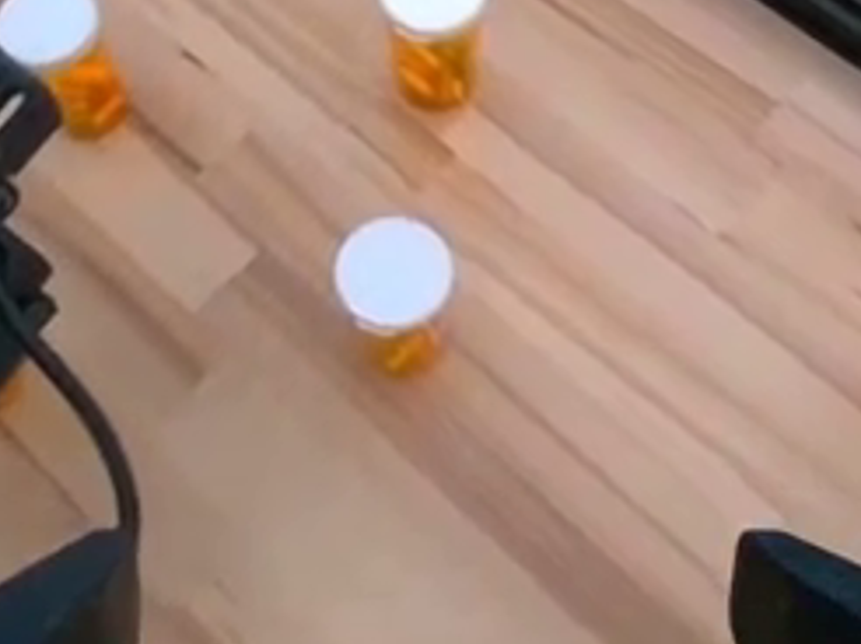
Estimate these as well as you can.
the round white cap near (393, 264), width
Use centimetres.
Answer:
about 4.5cm
